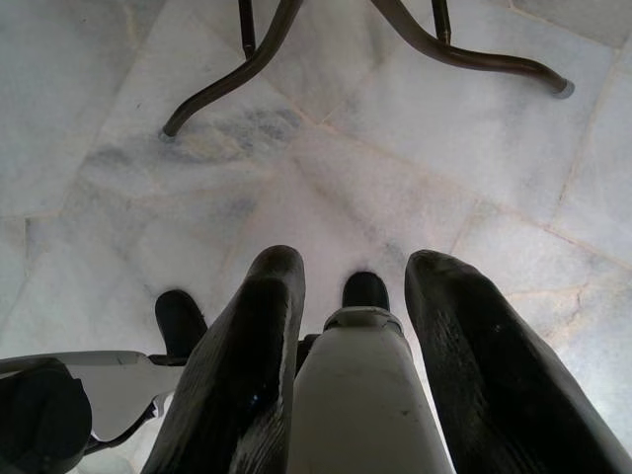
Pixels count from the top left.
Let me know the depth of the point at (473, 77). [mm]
633 millimeters
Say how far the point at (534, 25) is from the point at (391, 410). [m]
0.705 meters
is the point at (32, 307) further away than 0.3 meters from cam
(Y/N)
Y
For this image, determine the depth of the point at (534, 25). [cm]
62.8 centimeters
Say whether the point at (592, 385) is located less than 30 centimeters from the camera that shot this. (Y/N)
N
